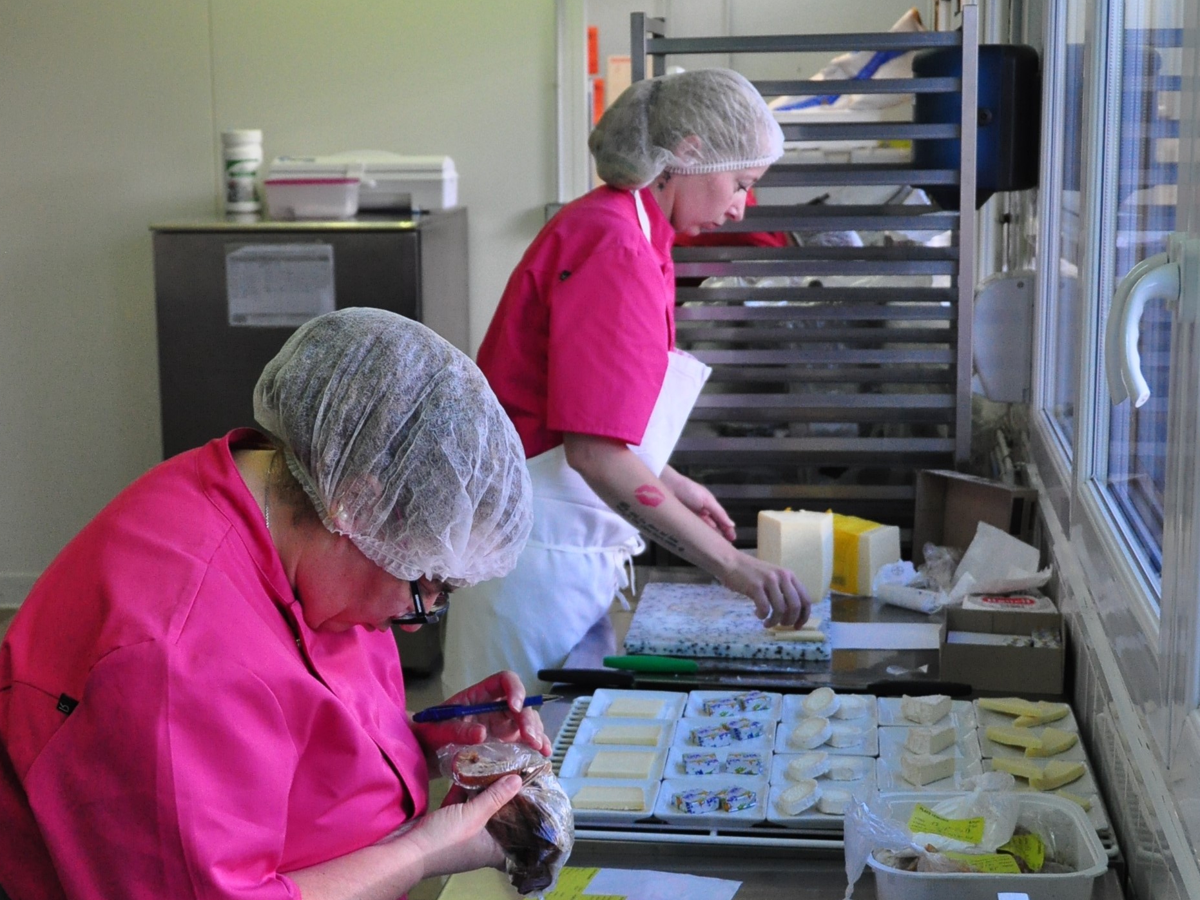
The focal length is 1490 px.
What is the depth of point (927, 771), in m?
1.907
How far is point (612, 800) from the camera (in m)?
1.899
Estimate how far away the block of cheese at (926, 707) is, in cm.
212.9
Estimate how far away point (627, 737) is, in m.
2.096
